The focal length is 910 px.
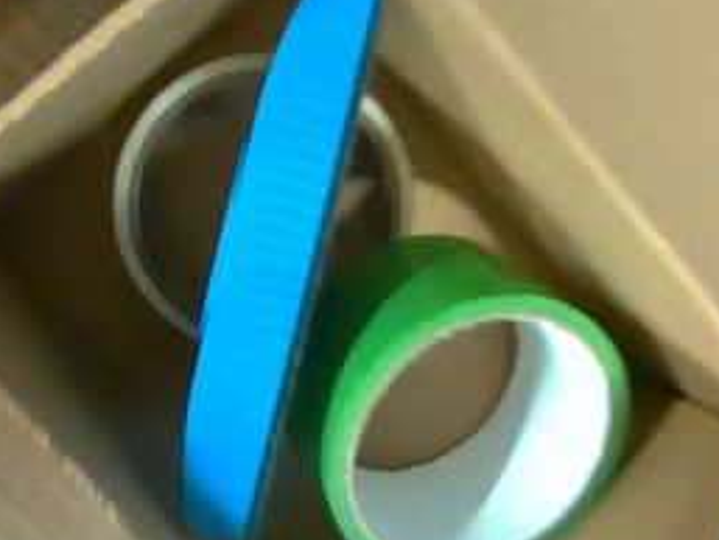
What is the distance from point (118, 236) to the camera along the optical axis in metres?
0.267

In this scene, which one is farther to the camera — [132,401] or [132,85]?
[132,401]

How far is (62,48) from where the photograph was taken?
0.281 m

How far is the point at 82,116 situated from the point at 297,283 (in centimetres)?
8.0

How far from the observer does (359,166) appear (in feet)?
0.977

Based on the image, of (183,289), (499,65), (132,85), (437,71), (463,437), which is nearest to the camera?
(499,65)

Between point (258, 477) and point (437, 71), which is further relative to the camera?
point (437, 71)

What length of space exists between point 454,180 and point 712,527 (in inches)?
5.04

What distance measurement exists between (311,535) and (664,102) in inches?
7.20

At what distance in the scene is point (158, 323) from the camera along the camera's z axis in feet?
0.969

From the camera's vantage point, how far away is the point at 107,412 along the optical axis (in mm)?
274

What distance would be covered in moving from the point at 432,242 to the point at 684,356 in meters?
0.076

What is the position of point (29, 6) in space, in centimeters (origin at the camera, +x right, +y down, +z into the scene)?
(-10.5, -8.4, 27.8)

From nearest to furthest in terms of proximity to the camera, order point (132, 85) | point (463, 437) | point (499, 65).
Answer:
point (499, 65)
point (132, 85)
point (463, 437)

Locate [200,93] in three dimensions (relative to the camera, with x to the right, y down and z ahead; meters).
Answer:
(-0.049, -0.054, 0.271)

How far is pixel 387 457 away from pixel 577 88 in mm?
151

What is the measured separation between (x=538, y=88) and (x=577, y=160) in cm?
2.0

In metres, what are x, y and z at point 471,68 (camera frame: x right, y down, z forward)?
(0.027, -0.050, 0.226)

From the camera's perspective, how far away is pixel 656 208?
21.6 centimetres

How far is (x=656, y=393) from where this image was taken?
0.975 ft

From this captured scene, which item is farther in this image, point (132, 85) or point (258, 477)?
point (132, 85)

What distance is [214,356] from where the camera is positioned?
8.80 inches

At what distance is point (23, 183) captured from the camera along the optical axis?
0.899 ft
